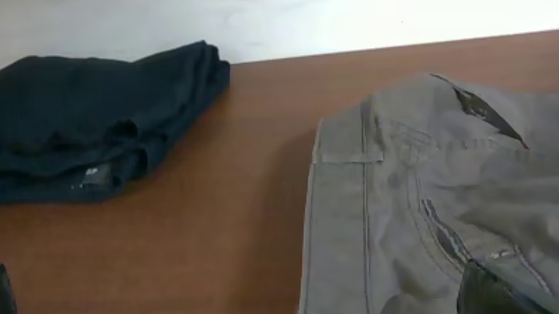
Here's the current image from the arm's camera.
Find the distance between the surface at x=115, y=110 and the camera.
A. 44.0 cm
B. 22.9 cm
A
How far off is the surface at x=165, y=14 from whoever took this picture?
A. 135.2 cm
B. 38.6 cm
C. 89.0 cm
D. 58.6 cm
D
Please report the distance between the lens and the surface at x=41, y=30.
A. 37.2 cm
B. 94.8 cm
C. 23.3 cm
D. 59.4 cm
D
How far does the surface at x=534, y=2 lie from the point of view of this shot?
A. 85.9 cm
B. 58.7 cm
B
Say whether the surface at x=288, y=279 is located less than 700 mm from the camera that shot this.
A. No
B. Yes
B
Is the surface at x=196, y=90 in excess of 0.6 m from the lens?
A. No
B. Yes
A
